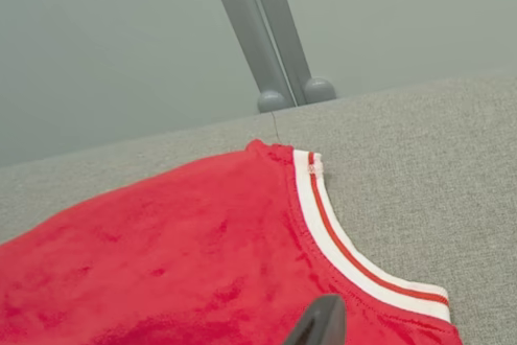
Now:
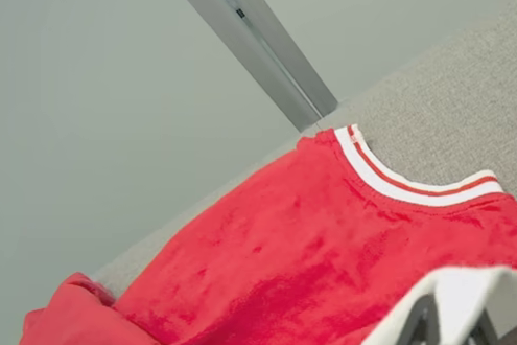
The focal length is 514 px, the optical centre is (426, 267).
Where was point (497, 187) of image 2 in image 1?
[445, 312]
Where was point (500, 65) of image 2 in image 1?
[488, 153]
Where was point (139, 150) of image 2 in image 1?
[70, 46]
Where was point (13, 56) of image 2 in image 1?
out of view
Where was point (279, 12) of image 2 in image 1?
out of view
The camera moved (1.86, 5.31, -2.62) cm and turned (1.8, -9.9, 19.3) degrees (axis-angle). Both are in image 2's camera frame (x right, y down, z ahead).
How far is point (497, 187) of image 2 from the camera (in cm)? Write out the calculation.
Same point in image 1: (445, 312)
Lens distortion: small
With the camera's turn undone = (445, 312) rotated by (-1.8, 9.9, -19.3) degrees = (551, 305)
Disparity in y = 305 - 187 = 118 px
Pixels from centre = 305 - 267 = 38 px
Depth = (focal length · move down - pixels from centre · move ahead) / disparity = (514 · 5.31 - 38 · (-2.62)) / 118 = (2729.34 - (-99.56)) / 118 = 2828.9 / 118 = 24.0 cm
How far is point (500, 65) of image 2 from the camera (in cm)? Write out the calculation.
Same point in image 1: (488, 153)
Lens distortion: small
With the camera's turn undone = (488, 153) rotated by (-1.8, 9.9, -19.3) degrees = (538, 137)
Disparity in y = 137 - 65 = 72 px
Pixels from centre = 137 - 267 = -130 px
Depth = (focal length · move down - pixels from centre · move ahead) / disparity = (514 · 5.31 - (-130) · (-2.62)) / 72 = (2729.34 - 340.6) / 72 = 2388.74 / 72 = 33.2 cm
